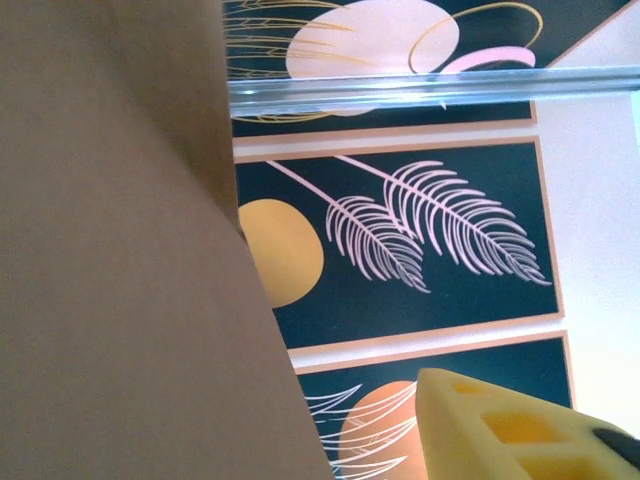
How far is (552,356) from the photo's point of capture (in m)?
0.687

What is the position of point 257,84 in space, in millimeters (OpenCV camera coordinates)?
(-96, -249, 624)

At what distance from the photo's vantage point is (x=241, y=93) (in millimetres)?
627

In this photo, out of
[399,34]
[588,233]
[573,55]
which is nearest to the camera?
[399,34]

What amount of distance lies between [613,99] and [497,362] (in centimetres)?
53.3

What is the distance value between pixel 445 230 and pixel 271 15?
16.90 inches

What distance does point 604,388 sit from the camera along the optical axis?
0.694 metres

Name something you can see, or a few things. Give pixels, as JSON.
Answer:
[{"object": "cardboard", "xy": [121, 281]}]

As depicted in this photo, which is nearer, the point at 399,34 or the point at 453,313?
the point at 399,34

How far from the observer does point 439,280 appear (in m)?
0.675

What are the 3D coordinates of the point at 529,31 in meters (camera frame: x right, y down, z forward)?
(0.303, -0.302, 0.562)

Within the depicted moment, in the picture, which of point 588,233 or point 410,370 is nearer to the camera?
point 410,370

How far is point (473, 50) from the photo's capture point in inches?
23.56

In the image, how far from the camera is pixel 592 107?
28.47 inches

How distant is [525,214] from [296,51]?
48.0 cm

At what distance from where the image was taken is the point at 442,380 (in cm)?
8.2

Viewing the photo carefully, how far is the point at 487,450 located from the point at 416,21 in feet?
1.849

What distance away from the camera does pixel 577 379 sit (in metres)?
0.689
